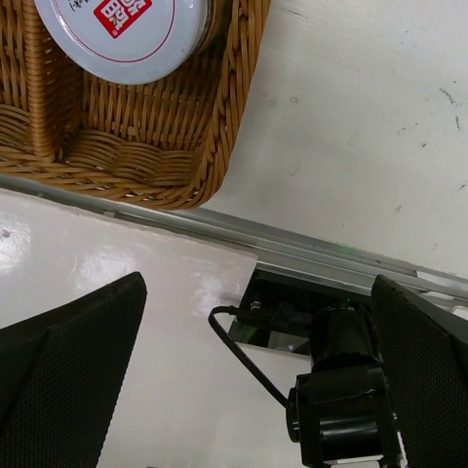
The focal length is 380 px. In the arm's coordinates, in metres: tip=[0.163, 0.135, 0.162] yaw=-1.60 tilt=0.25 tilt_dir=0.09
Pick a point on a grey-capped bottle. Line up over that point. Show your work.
Grey-capped bottle: at (128, 23)
Where the gripper would land: (272, 133)
Offset right in the image ≈ -0.049 m
Offset up in the image ≈ 0.083 m
Image right, in the arm's axes = (cos(yaw), sin(yaw)) = (cos(-1.60), sin(-1.60)) = (-0.029, -1.000)
Image up, in the arm's axes = (-sin(yaw), cos(yaw)) = (1.000, -0.029)
Move = offset right · image right + offset up · image up = -0.049 · (-0.029, -1.000) + 0.083 · (1.000, -0.029) = (0.084, 0.047) m
New position = tip + move = (0.163, 0.135) + (0.084, 0.047) = (0.247, 0.182) m
Distance to move = √(0.084² + 0.047²) = 0.096 m
Already lined up (within 0.02 m)? 0.096 ≥ 0.02, so no
